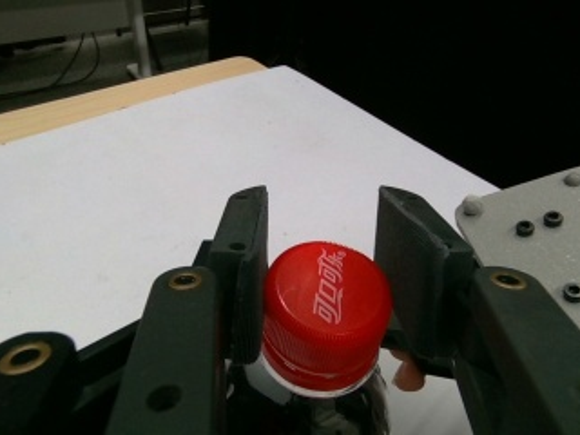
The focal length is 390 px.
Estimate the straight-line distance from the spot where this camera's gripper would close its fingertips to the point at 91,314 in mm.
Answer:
236

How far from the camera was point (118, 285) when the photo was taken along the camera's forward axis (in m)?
0.300

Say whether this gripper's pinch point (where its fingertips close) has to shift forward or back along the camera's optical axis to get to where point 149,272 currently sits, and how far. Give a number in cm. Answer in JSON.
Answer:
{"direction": "forward", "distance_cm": 19.8}

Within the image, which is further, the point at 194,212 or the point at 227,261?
the point at 194,212

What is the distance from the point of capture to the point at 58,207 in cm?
34.7

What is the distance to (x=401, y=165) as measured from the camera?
44.8 cm

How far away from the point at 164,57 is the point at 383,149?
1.583 metres

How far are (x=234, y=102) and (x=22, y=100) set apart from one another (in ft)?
4.317

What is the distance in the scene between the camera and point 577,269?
9.9 centimetres

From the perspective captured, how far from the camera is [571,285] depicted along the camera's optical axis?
0.094m

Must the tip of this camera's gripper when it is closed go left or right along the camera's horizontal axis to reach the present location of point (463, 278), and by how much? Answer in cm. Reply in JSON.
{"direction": "right", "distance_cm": 2.5}

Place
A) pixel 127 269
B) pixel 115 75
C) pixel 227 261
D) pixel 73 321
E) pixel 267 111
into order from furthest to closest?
pixel 115 75
pixel 267 111
pixel 127 269
pixel 73 321
pixel 227 261

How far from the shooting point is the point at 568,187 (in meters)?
0.120

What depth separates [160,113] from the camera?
46.5cm

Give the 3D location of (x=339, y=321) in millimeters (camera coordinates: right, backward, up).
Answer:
(11, -90, -24)

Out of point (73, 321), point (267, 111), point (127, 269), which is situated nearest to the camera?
point (73, 321)

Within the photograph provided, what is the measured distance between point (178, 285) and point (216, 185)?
1.061 ft

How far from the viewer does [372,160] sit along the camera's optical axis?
17.69 inches

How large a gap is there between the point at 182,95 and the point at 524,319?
498 mm

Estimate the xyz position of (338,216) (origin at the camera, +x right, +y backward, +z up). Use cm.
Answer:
(4.6, -37.9, 0.1)

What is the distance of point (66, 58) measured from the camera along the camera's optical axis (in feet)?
5.459

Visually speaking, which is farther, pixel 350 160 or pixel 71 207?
pixel 350 160

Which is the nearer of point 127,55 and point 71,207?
point 71,207

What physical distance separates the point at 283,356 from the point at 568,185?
4.00 inches

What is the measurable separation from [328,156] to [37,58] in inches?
67.75

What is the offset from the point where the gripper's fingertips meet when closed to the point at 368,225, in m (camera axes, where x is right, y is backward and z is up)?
(0.064, -0.262, 0.000)

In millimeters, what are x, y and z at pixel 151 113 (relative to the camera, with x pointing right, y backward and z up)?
(-162, -463, 122)
